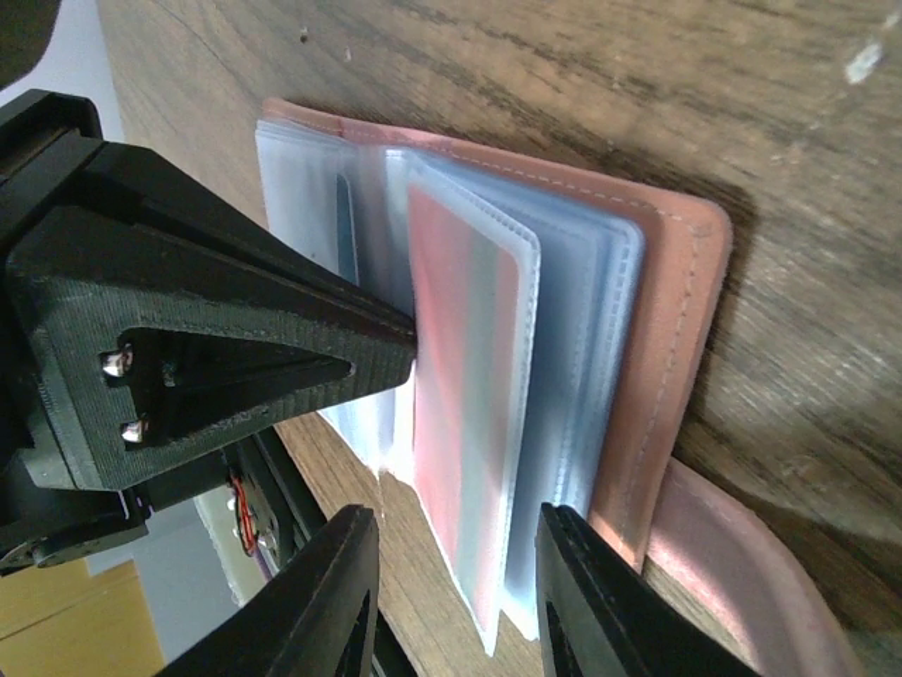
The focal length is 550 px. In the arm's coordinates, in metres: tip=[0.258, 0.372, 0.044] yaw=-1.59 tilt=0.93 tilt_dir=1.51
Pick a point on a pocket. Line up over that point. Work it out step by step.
Pocket: pixel (448, 367)
Where the gripper would land: (506, 511)
Offset right in the image ~ -0.024 m
Offset up in the image ~ 0.019 m
Image right, in the arm's axes = (cos(yaw), sin(yaw)) = (cos(-1.59), sin(-1.59)) = (-0.019, -1.000)
Image up, in the arm's axes = (-sin(yaw), cos(yaw)) = (1.000, -0.019)
Move = offset right * image right + offset up * image up = -0.024 * (-0.019, -1.000) + 0.019 * (1.000, -0.019) = (0.019, 0.024) m
New position = tip + move = (0.258, 0.372) + (0.019, 0.024) = (0.277, 0.396) m
Length of the move = sqrt(0.019**2 + 0.024**2) = 0.031 m
Lined up before moving (within 0.02 m)? 0.031 >= 0.02, so no
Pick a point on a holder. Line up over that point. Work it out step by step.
Holder: pixel (678, 325)
Where the gripper would land: (506, 511)
Offset right in the image ~ 0.020 m
Offset up in the image ~ 0.039 m
Image right, in the arm's axes = (cos(yaw), sin(yaw)) = (cos(-1.59), sin(-1.59)) = (-0.019, -1.000)
Image up, in the arm's axes = (-sin(yaw), cos(yaw)) = (1.000, -0.019)
Move = offset right * image right + offset up * image up = 0.020 * (-0.019, -1.000) + 0.039 * (1.000, -0.019) = (0.039, -0.021) m
New position = tip + move = (0.258, 0.372) + (0.039, -0.021) = (0.297, 0.351) m
Length of the move = sqrt(0.039**2 + (-0.021)**2) = 0.044 m
Lined up before moving (within 0.02 m)? 0.044 >= 0.02, so no
